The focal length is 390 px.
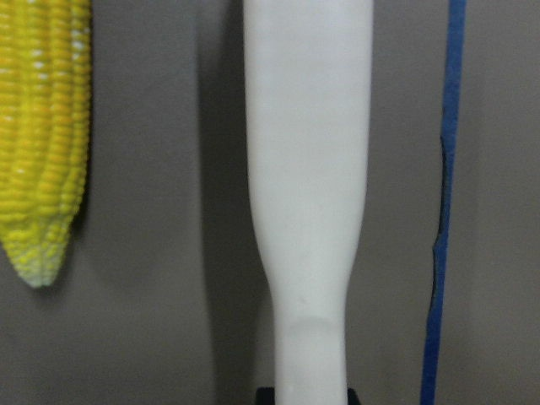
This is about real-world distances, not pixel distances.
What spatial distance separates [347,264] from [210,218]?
0.104 metres

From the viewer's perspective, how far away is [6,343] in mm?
199

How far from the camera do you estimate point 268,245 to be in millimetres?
116

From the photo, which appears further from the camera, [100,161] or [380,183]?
[380,183]

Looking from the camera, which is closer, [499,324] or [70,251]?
[70,251]

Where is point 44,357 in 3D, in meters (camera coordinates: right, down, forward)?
(-0.119, 0.082, 0.204)

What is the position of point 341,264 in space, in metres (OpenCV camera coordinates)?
(0.021, 0.019, 0.114)

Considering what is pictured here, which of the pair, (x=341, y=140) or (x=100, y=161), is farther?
(x=100, y=161)

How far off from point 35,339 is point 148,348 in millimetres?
57

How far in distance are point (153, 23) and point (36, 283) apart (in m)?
0.131

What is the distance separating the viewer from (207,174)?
0.656 ft

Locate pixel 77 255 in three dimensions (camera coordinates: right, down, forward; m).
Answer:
(-0.098, 0.027, 0.197)

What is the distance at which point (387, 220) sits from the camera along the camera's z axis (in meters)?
0.223

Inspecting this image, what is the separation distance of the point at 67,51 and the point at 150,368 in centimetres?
16.3

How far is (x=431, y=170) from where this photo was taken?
0.726 ft

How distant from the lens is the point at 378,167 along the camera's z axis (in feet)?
0.708

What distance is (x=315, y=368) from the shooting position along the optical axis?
114mm

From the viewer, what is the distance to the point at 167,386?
8.59 inches

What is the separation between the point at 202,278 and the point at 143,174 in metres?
0.063

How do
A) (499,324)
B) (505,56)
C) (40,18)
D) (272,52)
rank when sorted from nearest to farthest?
(272,52), (40,18), (505,56), (499,324)

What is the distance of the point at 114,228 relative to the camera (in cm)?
19.7

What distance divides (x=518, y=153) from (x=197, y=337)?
0.699ft

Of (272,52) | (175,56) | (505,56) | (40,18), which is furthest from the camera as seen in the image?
(505,56)
